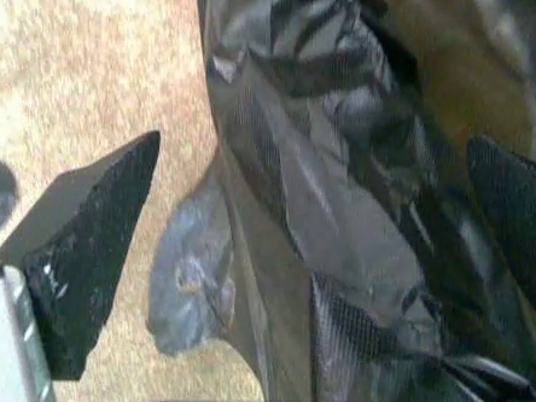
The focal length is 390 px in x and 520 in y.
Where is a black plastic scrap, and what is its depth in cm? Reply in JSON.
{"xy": [69, 245], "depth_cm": 8.1}
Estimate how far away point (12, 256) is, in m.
0.075
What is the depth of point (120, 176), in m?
0.103
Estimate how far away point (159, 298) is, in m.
0.347
